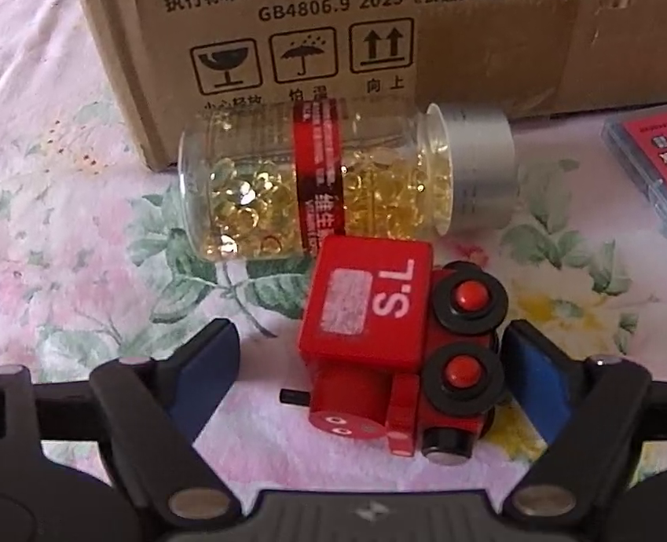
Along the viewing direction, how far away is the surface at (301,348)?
The range from the camera to the surface at (301,348) is 13.3 centimetres.
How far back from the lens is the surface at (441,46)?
In camera coordinates, the surface at (441,46) has a depth of 17.1 centimetres.
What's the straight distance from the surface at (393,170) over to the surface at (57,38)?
The surface at (393,170) and the surface at (57,38) are 21.2 centimetres apart.
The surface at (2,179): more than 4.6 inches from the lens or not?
yes
